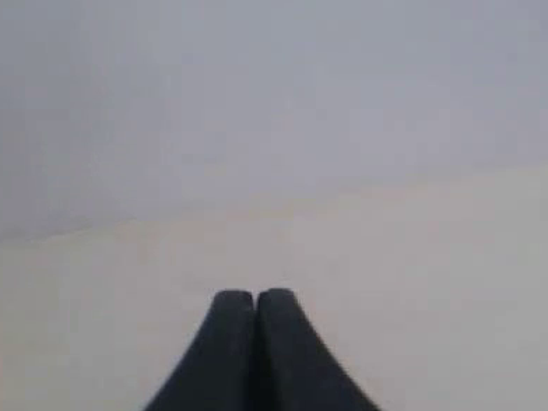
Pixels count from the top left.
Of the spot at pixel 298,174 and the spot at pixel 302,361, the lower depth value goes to the spot at pixel 302,361.
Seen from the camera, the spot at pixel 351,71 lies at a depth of 670 mm.
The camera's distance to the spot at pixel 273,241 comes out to 621 mm.
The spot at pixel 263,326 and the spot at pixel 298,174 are 618 mm apart.
